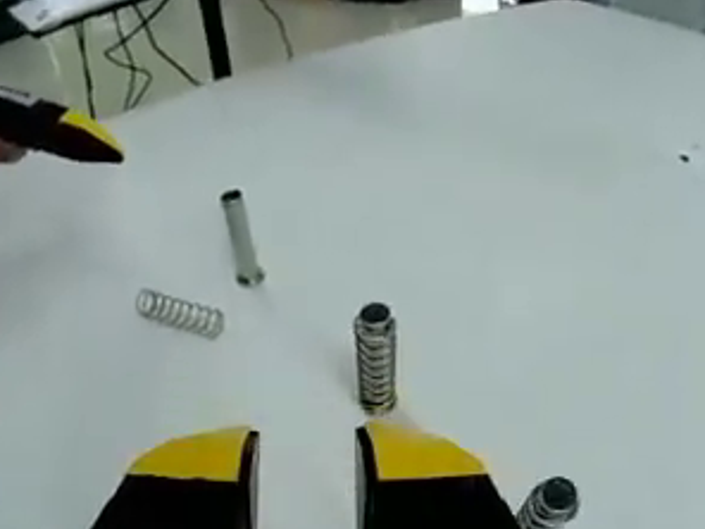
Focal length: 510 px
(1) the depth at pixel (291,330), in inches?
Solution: 10.2 in
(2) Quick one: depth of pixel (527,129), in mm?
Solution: 427 mm
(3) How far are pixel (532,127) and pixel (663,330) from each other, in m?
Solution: 0.255 m
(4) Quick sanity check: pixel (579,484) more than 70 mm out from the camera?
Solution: Yes
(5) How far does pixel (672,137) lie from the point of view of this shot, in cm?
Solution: 40.7 cm
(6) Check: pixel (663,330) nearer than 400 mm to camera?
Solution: Yes
